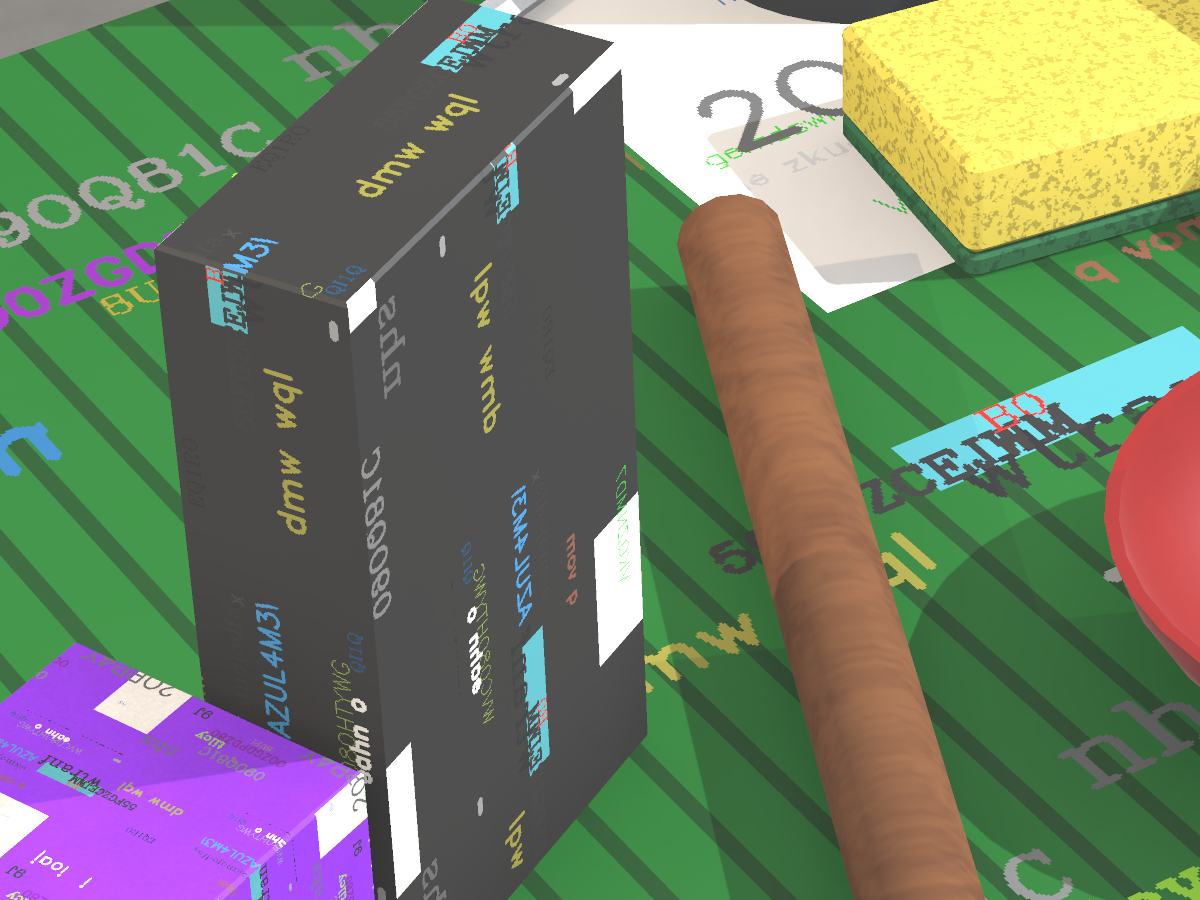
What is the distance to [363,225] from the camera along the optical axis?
844mm

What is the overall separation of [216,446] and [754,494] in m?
0.193

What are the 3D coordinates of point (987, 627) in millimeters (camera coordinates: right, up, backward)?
(82, -38, -1016)

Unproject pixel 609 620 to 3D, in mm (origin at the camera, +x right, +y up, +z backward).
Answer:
(2, -34, -958)

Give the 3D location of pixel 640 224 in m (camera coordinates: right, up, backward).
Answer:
(0.010, 0.054, -1.142)

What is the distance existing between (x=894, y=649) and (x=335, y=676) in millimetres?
143

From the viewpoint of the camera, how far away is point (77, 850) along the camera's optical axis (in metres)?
0.865

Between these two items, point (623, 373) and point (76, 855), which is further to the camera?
point (623, 373)

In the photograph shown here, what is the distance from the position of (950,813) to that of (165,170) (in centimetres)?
32.1

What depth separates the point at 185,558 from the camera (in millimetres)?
1045

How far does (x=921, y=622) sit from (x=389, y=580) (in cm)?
18.5

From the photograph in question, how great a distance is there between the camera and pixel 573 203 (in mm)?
891

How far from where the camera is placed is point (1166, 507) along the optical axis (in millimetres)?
1008

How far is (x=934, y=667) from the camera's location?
1006 millimetres

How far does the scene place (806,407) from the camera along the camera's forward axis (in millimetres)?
1039

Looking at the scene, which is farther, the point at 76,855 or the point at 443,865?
the point at 443,865

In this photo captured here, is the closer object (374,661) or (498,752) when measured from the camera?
(374,661)

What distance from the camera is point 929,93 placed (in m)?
1.125

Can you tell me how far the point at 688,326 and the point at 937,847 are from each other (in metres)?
0.216

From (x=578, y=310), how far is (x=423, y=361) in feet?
0.191

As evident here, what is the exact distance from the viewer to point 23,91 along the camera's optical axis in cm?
119.9
